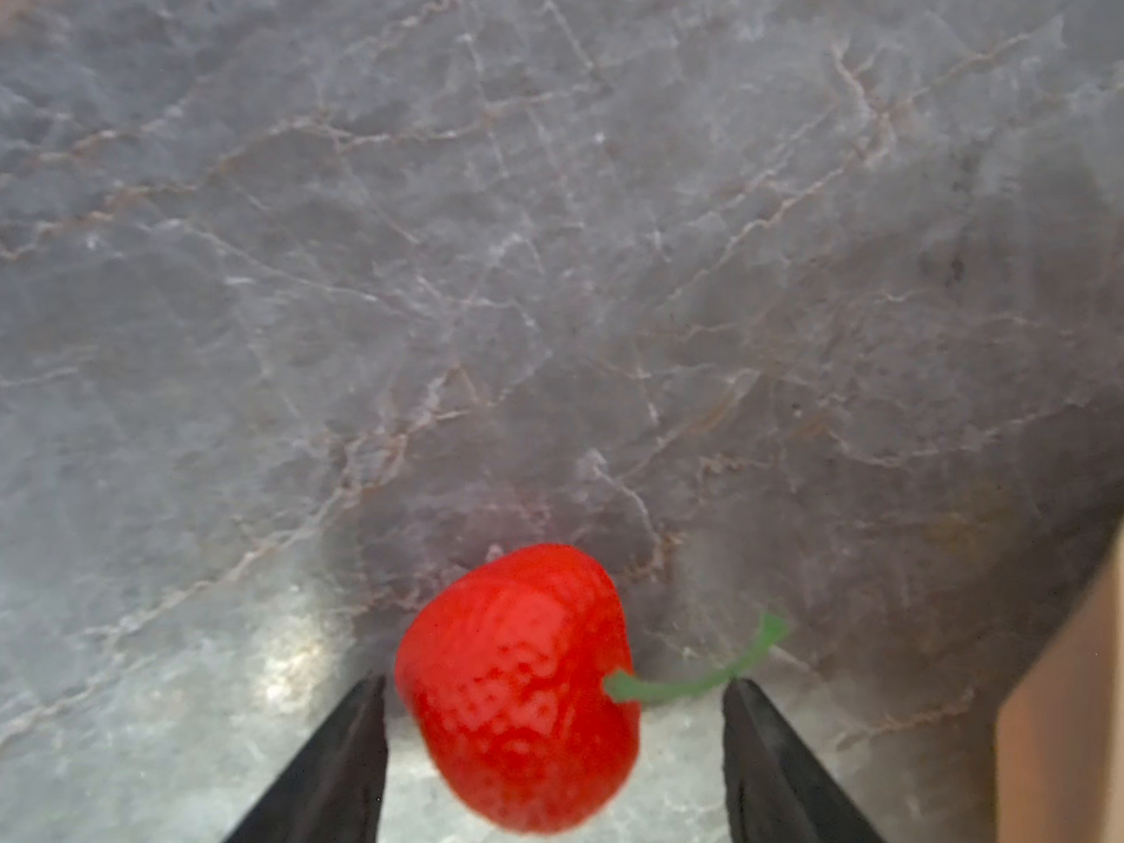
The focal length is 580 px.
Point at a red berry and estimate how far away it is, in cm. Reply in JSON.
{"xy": [513, 646], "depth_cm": 9.4}
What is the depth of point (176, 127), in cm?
9.6
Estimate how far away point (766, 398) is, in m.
0.12
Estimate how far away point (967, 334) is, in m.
0.12
